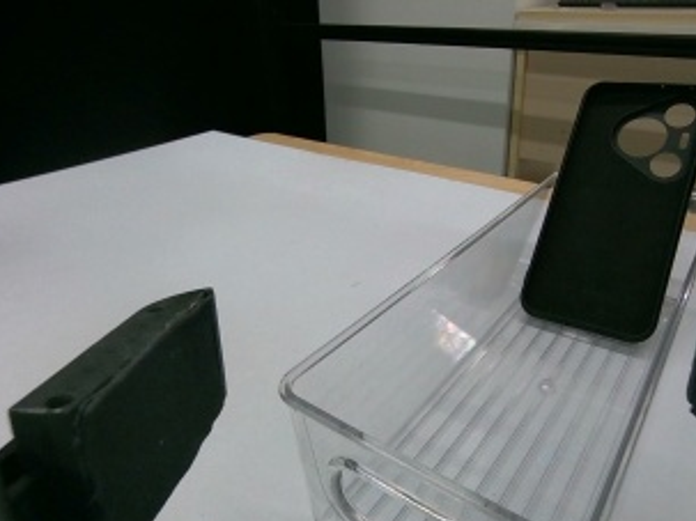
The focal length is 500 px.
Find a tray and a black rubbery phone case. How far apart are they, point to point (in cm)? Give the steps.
Tray: pixel (469, 407), depth ≈ 24.3 cm
Black rubbery phone case: pixel (598, 274), depth ≈ 29.6 cm
Gap across the image ≈ 10.5 cm
Depth gap = 29.6 − 24.3 = 5.3 cm
Straight-line distance = √(gap across the image² + depth gap²) = √(10.5² + 5.3²) = 11.8 cm
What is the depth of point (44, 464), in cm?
5.7
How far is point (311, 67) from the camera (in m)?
1.556
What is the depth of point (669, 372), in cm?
26.2
